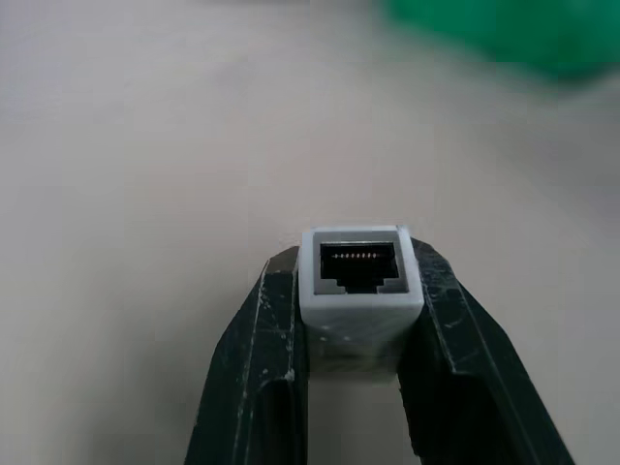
1. How far does pixel (353,288) sit from pixel (372,299)? Give it in cm.
0.8 centimetres.
2. How far does pixel (334,326) sit from pixel (236,361)? Give it in cm.
1.8 centimetres.
3. How far does pixel (421,261) sit from pixel (492,353)?
[A] 1.1 centimetres [B] 2.4 centimetres [C] 4.9 centimetres [D] 0.6 centimetres
B
4. depth of pixel (353,288)
[A] 10.9 centimetres [B] 7.2 centimetres
B
5. So how far away from us is pixel (236,361) in this picture?
[A] 3.2 centimetres [B] 5.9 centimetres
B
